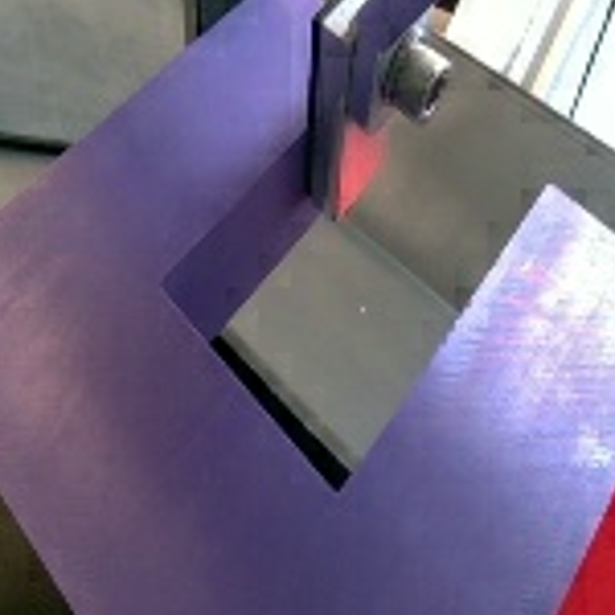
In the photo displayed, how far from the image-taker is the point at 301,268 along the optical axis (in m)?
0.408

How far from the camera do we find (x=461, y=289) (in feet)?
1.770

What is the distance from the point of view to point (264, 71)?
0.177 metres

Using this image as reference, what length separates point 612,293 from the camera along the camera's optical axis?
0.155 meters

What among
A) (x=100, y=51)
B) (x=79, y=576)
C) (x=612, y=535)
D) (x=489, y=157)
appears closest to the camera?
(x=79, y=576)

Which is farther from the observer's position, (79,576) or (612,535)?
(612,535)

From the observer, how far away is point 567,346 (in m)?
0.147

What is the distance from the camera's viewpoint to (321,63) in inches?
6.08

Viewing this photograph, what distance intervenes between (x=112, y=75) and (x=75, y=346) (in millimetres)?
256

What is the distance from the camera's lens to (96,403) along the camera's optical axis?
0.131 metres

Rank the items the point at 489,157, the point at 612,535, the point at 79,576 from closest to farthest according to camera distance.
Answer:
the point at 79,576, the point at 612,535, the point at 489,157

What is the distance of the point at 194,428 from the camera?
0.132 metres

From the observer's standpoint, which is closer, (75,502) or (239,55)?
(75,502)

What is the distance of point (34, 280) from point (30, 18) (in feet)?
0.696

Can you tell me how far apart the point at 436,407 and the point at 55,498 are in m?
0.079

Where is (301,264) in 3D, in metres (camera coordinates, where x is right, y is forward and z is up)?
(-0.005, 0.412, 0.021)

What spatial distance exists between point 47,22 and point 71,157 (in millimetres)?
197

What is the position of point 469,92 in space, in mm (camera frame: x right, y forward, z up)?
(136, 547, 137)

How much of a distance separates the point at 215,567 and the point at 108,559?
0.020 metres

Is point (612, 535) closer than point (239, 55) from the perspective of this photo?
No

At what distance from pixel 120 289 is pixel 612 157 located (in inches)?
18.55

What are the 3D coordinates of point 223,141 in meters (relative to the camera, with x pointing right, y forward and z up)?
(-0.022, 0.166, 0.033)

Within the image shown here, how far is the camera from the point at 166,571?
0.119m
